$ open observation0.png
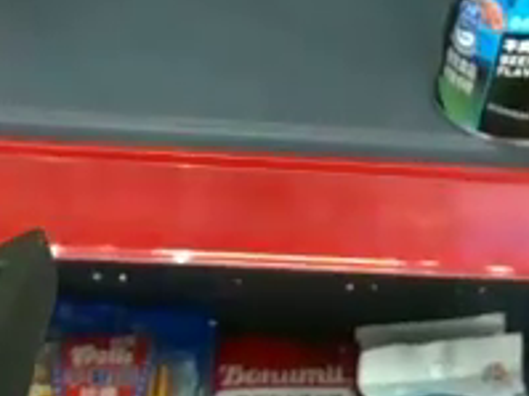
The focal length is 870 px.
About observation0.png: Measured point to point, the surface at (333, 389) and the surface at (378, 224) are 408 mm apart.
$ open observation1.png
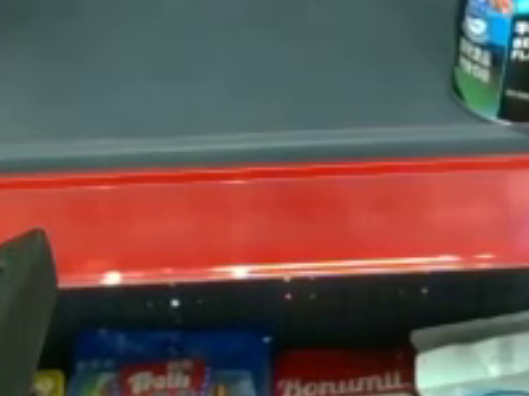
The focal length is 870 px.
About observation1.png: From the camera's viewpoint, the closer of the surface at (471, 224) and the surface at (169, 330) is the surface at (471, 224).
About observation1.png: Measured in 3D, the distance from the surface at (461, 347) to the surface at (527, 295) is 110 mm.
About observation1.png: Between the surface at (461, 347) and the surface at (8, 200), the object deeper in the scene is the surface at (461, 347).
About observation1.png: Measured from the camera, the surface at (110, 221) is 305 mm away.
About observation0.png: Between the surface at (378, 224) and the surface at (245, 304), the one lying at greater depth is the surface at (245, 304).
